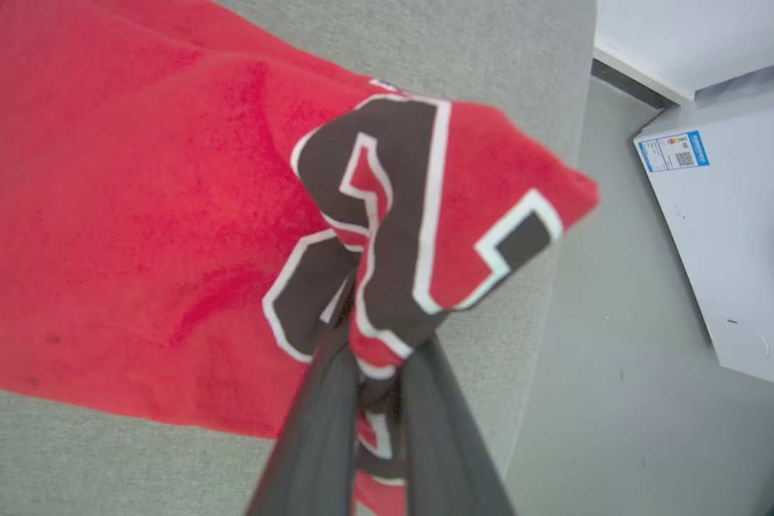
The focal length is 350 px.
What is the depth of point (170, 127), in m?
0.150
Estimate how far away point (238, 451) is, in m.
0.177
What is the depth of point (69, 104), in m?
0.142
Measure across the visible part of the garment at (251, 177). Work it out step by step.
True span ≈ 18.8 cm
Edge pixels: (199, 427), (280, 39)
Span in pixels = √((280 - 199)² + (427 - 39)²) = 396 px
